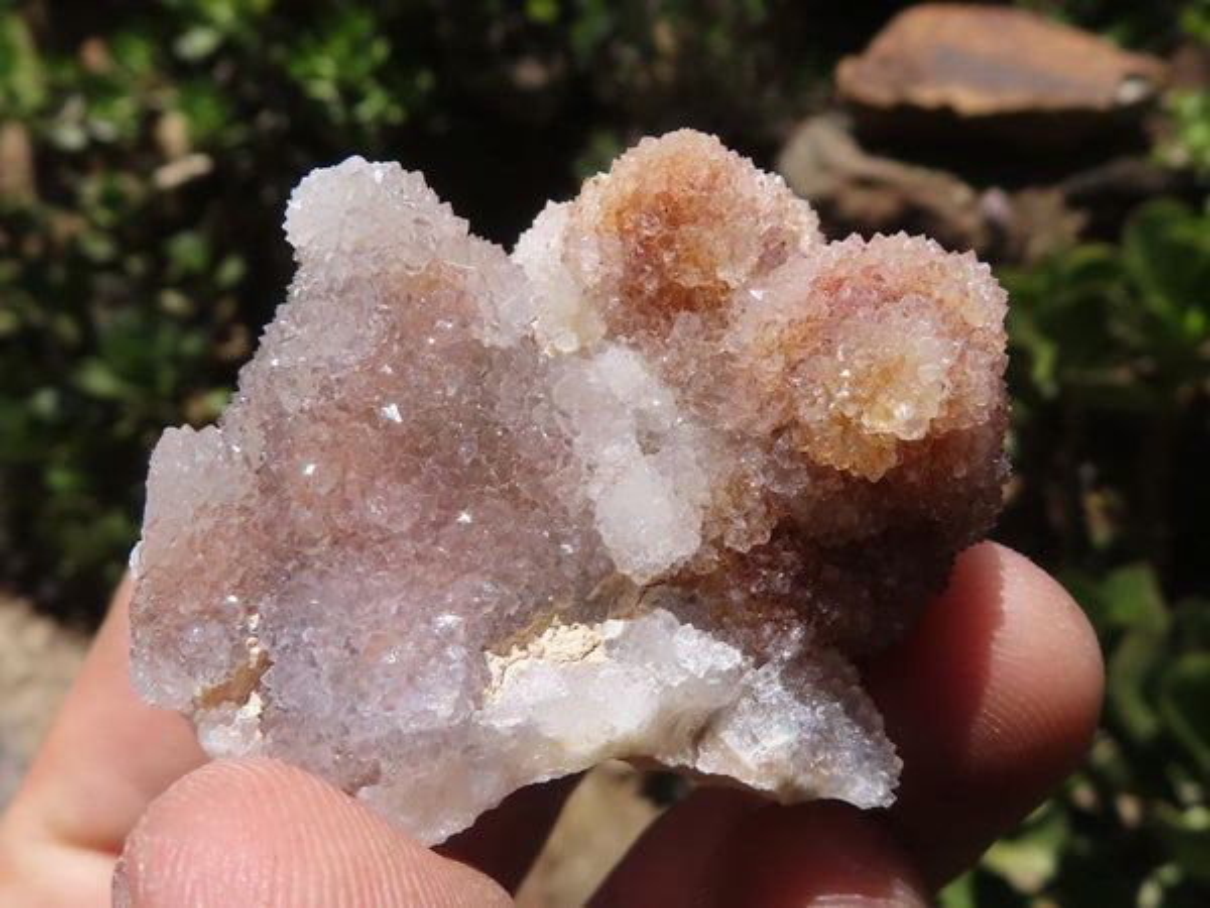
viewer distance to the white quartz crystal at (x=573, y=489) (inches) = 4
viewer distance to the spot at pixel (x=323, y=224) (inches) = 4
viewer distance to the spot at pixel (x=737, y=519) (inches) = 4
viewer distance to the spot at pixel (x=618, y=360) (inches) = 4
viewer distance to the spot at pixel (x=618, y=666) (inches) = 4
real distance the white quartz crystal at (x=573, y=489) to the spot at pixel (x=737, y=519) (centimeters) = 1
